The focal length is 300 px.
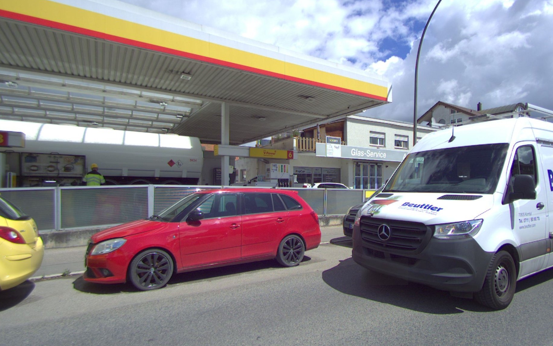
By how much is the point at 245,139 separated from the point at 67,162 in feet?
50.5

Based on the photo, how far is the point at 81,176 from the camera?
12.0 m

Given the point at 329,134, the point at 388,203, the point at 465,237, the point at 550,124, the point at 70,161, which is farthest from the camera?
the point at 329,134

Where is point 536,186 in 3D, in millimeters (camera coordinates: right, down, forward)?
(3437, 171, 3840)

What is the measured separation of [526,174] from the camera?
4003mm

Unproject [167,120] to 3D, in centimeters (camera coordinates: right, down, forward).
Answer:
(-703, -323, 1925)

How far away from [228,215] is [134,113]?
52.0 ft

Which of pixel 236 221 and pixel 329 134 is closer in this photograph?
pixel 236 221

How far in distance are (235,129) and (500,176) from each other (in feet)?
61.0

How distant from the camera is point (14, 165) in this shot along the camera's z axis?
1095cm

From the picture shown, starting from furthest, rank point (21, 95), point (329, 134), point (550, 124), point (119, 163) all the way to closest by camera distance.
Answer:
1. point (329, 134)
2. point (21, 95)
3. point (119, 163)
4. point (550, 124)

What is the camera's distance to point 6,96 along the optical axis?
49.0ft

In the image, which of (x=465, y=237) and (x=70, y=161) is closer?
(x=465, y=237)

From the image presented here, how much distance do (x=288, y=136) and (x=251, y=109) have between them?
6.93 metres

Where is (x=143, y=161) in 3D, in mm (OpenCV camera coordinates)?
(-5885, -469, 13157)

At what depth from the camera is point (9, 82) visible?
11607 millimetres

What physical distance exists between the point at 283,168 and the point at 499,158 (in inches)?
421

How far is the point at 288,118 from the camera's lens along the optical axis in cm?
1810

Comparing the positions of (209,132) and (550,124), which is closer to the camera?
(550,124)

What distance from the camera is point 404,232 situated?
418cm

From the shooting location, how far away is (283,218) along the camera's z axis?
558 centimetres

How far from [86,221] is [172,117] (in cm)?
1278

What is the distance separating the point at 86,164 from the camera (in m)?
12.2
